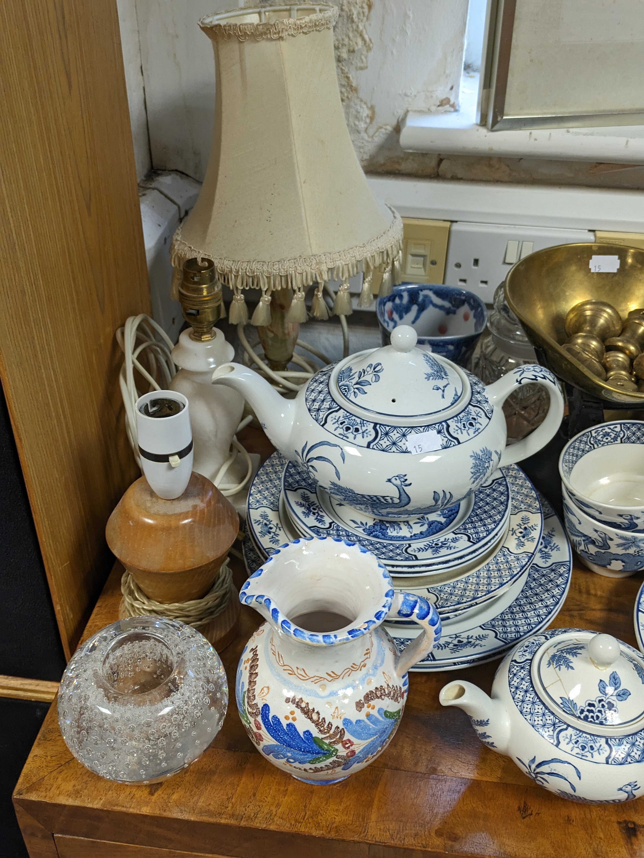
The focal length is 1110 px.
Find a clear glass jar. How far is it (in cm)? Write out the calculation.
Pixel: (142, 699)
Edges: (72, 752), (211, 646)
Apparent size = sqrt((211 - 72)^2 + (752 - 646)^2) = 175 px
True size ≈ 12.0 cm
Distance from the camera = focal length * true size / apparent size = 1110 * 12.0 / 175 = 76.1 cm
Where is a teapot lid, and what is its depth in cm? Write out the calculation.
Pixel: (399, 382)
Edges: (331, 378), (468, 387)
Apparent size = sqrt((468 - 331)^2 + (387 - 378)^2) = 137 px
True size ≈ 10.3 cm
Distance from the camera = focal length * true size / apparent size = 1110 * 10.3 / 137 = 83.5 cm
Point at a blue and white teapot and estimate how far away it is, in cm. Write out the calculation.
Pixel: (395, 425)
Edges: (213, 382), (552, 433)
Apparent size = sqrt((552 - 213)^2 + (433 - 382)^2) = 343 px
True size ≈ 25.5 cm
Distance from the camera = focal length * true size / apparent size = 1110 * 25.5 / 343 = 82.5 cm
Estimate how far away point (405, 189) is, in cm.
113.1
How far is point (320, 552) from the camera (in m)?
0.766
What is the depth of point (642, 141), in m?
1.046
